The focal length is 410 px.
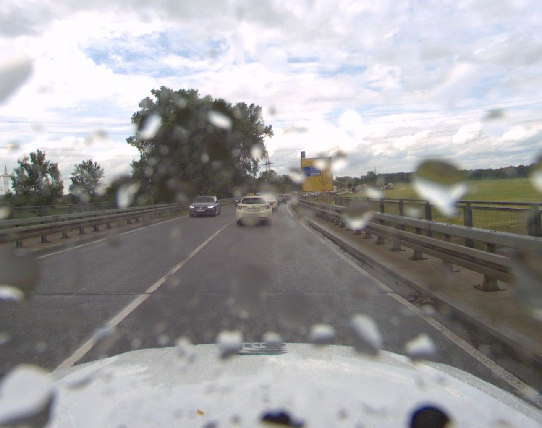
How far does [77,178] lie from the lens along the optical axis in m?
59.0

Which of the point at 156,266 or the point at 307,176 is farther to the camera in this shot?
the point at 307,176

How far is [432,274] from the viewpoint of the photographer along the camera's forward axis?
23.1ft

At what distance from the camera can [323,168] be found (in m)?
54.4

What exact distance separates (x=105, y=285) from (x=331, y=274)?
4075 mm

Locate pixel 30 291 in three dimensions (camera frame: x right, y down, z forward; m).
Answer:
(-3.98, 1.26, 6.60)

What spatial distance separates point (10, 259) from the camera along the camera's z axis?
31.3 ft

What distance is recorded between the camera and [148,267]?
8655mm

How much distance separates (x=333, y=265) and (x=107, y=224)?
1496 centimetres

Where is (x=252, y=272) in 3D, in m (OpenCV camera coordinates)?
(-0.36, 1.12, 7.97)

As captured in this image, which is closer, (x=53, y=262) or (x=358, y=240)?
(x=53, y=262)

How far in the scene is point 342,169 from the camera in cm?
5415

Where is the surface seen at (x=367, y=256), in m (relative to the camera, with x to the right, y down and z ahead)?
(2.23, 0.95, 9.65)

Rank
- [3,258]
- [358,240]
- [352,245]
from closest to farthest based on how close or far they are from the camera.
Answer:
[3,258], [352,245], [358,240]

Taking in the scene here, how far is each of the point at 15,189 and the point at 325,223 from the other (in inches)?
1598

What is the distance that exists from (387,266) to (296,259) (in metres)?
2.11

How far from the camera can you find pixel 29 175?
45954mm

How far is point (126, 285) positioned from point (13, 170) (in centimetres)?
4899

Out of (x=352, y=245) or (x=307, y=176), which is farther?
(x=307, y=176)

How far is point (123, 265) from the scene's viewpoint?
29.0 ft

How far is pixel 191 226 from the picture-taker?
63.6 ft

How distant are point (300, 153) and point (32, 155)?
109 feet

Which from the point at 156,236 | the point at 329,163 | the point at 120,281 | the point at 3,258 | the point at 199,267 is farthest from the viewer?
the point at 329,163
